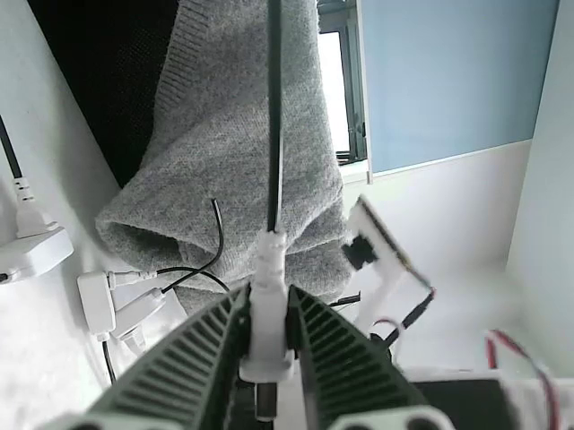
Depth estimate for the surface at <497, 115>, please. Answer in metres. Roughly 1.78 m
Depth estimate for the surface at <272, 340>, please. Answer in metres. Roughly 0.12 m
Depth estimate for the surface at <508, 79>, please. Answer in metres. Roughly 1.68 m
Depth estimate for the surface at <244, 180>, please. Answer in metres. Roughly 0.32 m
Depth estimate for the surface at <458, 324>, please. Answer in metres. Roughly 2.34 m
Depth estimate for the surface at <558, 212>, please. Answer in metres. Roughly 1.83 m
